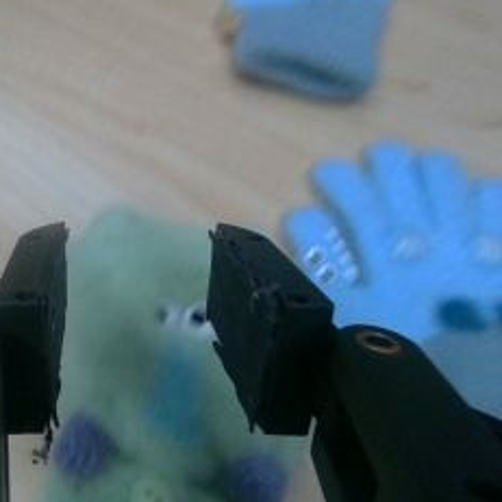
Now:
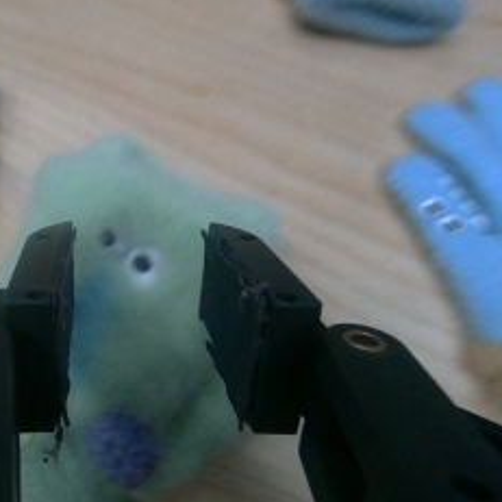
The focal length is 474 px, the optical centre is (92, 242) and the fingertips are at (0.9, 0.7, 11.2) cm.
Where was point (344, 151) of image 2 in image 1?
[254, 197]
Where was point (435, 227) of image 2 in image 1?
[315, 275]
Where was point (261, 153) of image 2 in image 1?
[182, 192]
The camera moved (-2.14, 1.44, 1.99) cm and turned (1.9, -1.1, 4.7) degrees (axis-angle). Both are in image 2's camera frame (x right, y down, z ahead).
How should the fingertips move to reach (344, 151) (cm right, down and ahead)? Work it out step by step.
Same point in image 1: (254, 197)
Lens distortion: small
With the camera's turn undone = (254, 197) rotated by (-1.9, 1.1, -4.7) degrees = (260, 199)
Parallax in x = 260 − 344 = -84 px
Pixels from centre = 260 − 92 = 168 px
Depth = (focal length × move right − pixels from centre × move ahead) ÷ parallax = (474 × (-2.14) − 168 × 1.99) ÷ (-84) = (-1014.36 − 334.32) ÷ (-84) = -1348.68 ÷ (-84) = 16.1 cm
Right of the camera = (x − centre x) × depth ÷ focal length = (344 − 92) × 16.1 ÷ 474 = 8.6 cm
Down from the camera = (y − centre y) × depth ÷ focal length = (151 − 242) × 16.1 ÷ 474 = -3.1 cm
From the fingertips = (right, down, depth) − fingertips = (8.6, -3.1, 16.1) − (0.9, 0.7, 11.2) = (7.7, -3.8, 4.9) cm
Between the fingers? no
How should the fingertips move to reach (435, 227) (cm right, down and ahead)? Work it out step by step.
Same point in image 1: (315, 275)
Lens distortion: small
With the camera's turn undone = (315, 275) rotated by (-1.9, 1.1, -4.7) degrees = (329, 272)
Parallax in x = 329 − 435 = -106 px
Pixels from centre = 329 − 92 = 237 px
Depth = (focal length × move right − pixels from centre × move ahead) ÷ parallax = (474 × (-2.14) − 237 × 1.99) ÷ (-106) = (-1014.36 − 471.63) ÷ (-106) = -1485.99 ÷ (-106) = 14.0 cm
Right of the camera = (x − centre x) × depth ÷ focal length = (435 − 92) × 14.0 ÷ 474 = 10.1 cm
Down from the camera = (y − centre y) × depth ÷ focal length = (227 − 242) × 14.0 ÷ 474 = -0.4 cm
From the fingertips = (right, down, depth) − fingertips = (10.1, -0.4, 14.0) − (0.9, 0.7, 11.2) = (9.2, -1.1, 2.8) cm
Between the fingers? no
